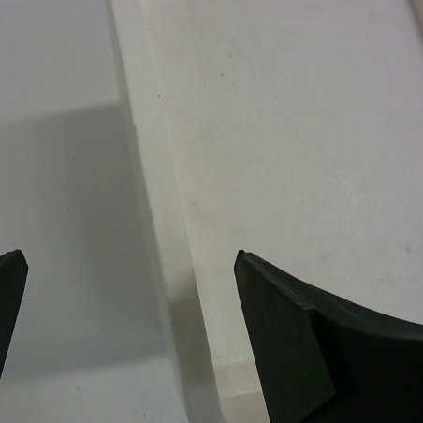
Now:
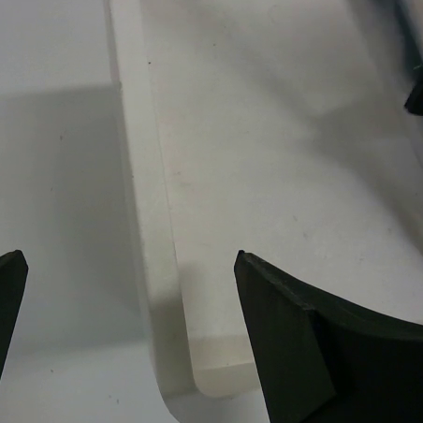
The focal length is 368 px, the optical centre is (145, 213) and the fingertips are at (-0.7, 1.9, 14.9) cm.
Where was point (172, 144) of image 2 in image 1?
[188, 176]
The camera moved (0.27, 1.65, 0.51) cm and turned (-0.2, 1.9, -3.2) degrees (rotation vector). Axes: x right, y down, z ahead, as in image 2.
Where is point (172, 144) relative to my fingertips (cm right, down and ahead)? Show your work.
Match in image 1: (188, 176)
Lens distortion: small
Without the rotation = (188, 176) rotated by (0.2, -1.9, 3.2) degrees = (178, 177)
Shift in y = 177 - 144 = 33 px
Pixels from centre = 177 - 213 = -36 px
Depth = (focal length * move down - pixels from centre * move ahead) / shift = (368 * 1.65 - (-36) * 0.51) / 33 = (607.2 - (-18.36)) / 33 = 625.56 / 33 = 19.0 cm
Right of the camera = (x - centre x) * depth / focal length = (172 - 145) * 19.0 / 368 = 1.4 cm
Down from the camera = (y - centre y) * depth / focal length = (144 - 213) * 19.0 / 368 = -3.6 cm
From the fingertips = (right, down, depth) - fingertips = (1.4, -3.6, 19.0) - (-0.7, 1.9, 14.9) = (2.1, -5.5, 4.1) cm
If I closed now, would that point be between the fingertips? no
